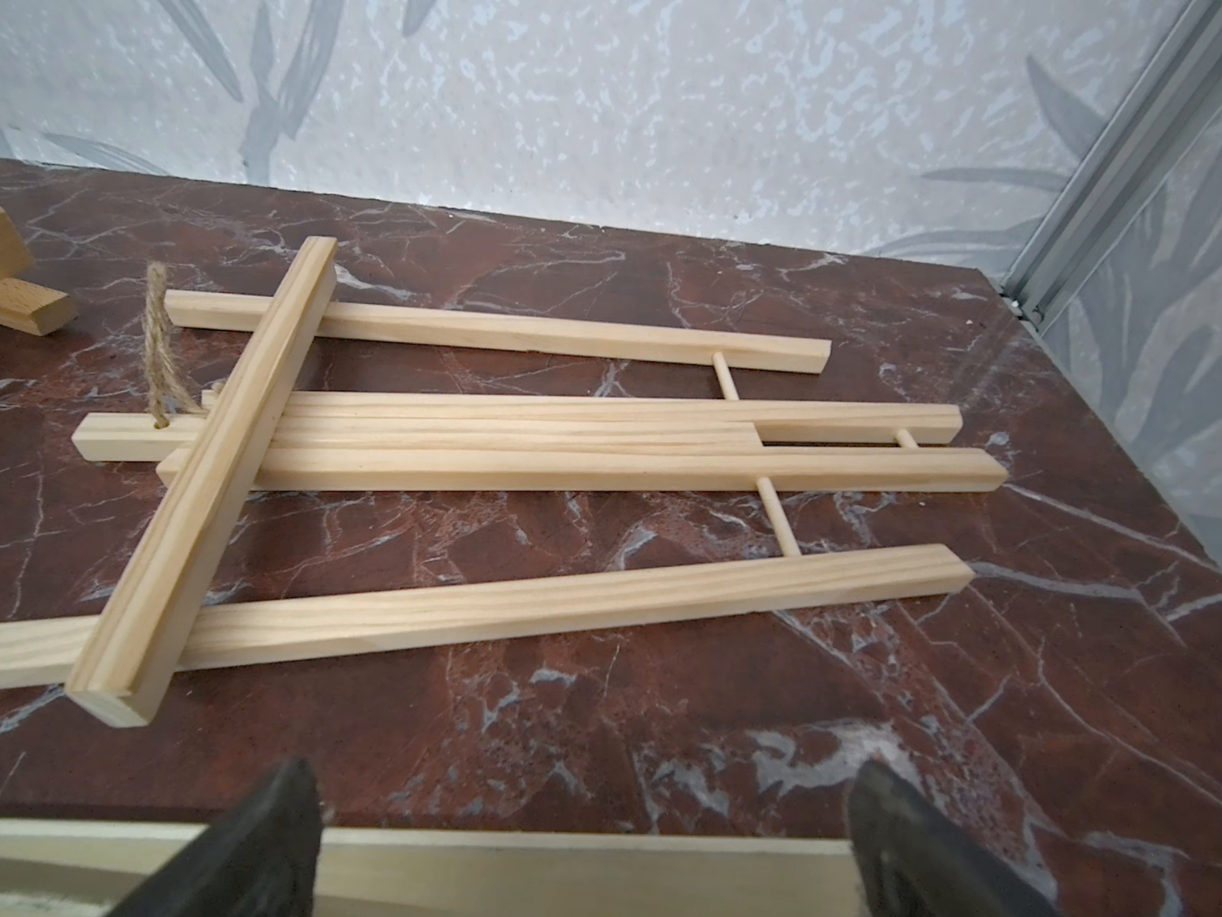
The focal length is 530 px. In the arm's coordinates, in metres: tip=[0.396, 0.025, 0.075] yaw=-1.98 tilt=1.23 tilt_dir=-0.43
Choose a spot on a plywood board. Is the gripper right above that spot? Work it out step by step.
Plywood board: pixel (535, 879)
Where the gripper would land: (566, 861)
Offset right in the image ≈ -0.007 m
Offset up in the image ≈ -0.003 m
Image right, in the arm's axes = (cos(yaw), sin(yaw)) = (cos(-1.98), sin(-1.98)) = (-0.398, -0.917)
Image up, in the arm's axes = (-sin(yaw), cos(yaw)) = (0.917, -0.398)
Move = offset right × image right + offset up × image up = -0.007 × (-0.398, -0.917) + (-0.003) × (0.917, -0.398) = (0.000, 0.008) m
New position = tip + move = (0.396, 0.025) + (0.000, 0.008) = (0.396, 0.033) m
Length of the move = √(0.000² + 0.008²) = 0.008 m
Lined up (within 0.02 m)? 0.008 < 0.02, so yes
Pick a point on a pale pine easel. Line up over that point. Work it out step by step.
Pale pine easel: pixel (494, 460)
Where the gripper would land: (566, 861)
Offset right in the image ≈ -0.033 m
Offset up in the image ≈ 0.125 m
Image right, in the arm's axes = (cos(yaw), sin(yaw)) = (cos(-1.98), sin(-1.98)) = (-0.398, -0.917)
Image up, in the arm's axes = (-sin(yaw), cos(yaw)) = (0.917, -0.398)
Move = offset right × image right + offset up × image up = -0.033 × (-0.398, -0.917) + 0.125 × (0.917, -0.398) = (0.128, -0.019) m
New position = tip + move = (0.396, 0.025) + (0.128, -0.019) = (0.524, 0.006) m
Length of the move = √(0.128² + (-0.019)²) = 0.129 m
Lined up before moving (within 0.02 m)? 0.129 ≥ 0.02, so no
